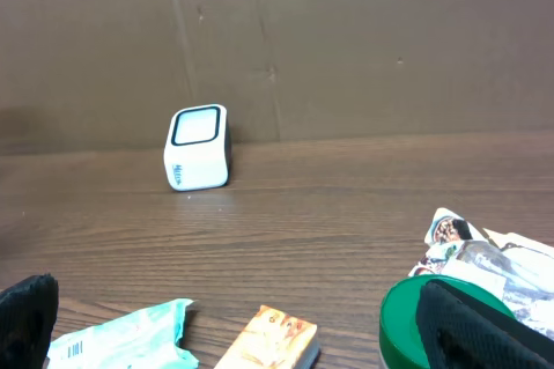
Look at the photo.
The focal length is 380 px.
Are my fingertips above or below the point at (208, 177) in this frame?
below
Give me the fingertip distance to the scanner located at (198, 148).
approx. 17.5 in
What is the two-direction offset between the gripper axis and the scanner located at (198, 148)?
2.4 in left, then 5.4 in down
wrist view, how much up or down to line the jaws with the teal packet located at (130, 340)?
7.2 in down
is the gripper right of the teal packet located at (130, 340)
yes
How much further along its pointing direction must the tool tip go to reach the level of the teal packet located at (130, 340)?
approx. 5.4 in
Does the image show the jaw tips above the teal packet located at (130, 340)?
yes
